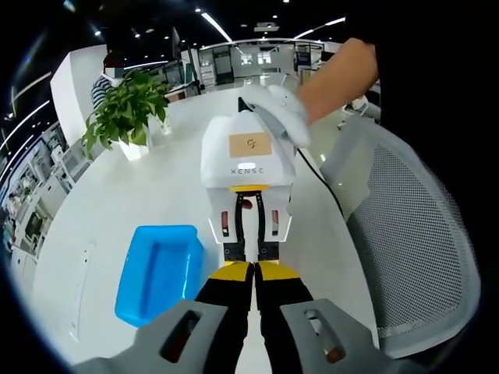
1. If someone slid the tan sticker over to the blue container near x=164, y=262, would it travel up or down in the frame?
down
2. The tan sticker is where the blue container near x=164, y=262 needs to go. Does it have to move closer to the camera or farther from the camera?
closer
3. Which direction, right or left, would a robot push the blue container near x=164, y=262 to get it to the tan sticker?
right
